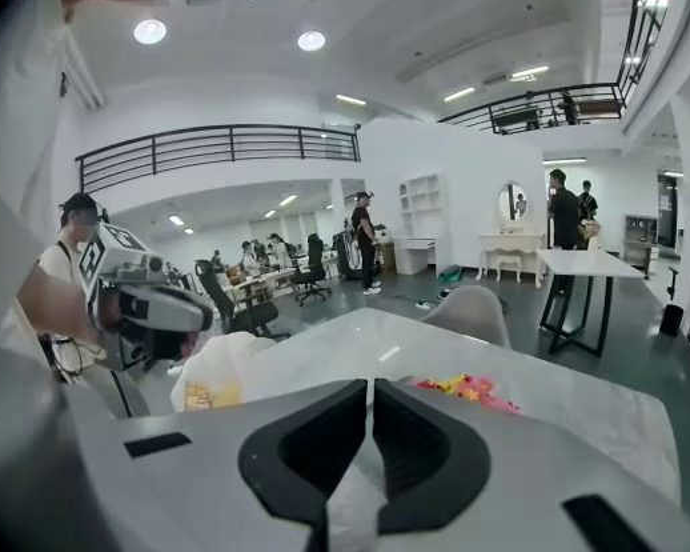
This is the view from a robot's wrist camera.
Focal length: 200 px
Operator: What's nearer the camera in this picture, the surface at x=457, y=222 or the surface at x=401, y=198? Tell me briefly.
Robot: The surface at x=457, y=222 is in front.
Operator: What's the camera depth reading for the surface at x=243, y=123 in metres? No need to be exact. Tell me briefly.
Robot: I'd say 3.7 metres.
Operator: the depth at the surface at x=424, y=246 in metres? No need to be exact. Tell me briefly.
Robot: The camera is 3.4 metres from the surface at x=424, y=246.
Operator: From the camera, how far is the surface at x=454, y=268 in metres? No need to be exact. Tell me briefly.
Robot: Approximately 3.4 metres.
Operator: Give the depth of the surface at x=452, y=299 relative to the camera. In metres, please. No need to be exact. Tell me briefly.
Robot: Estimated at 0.9 metres.
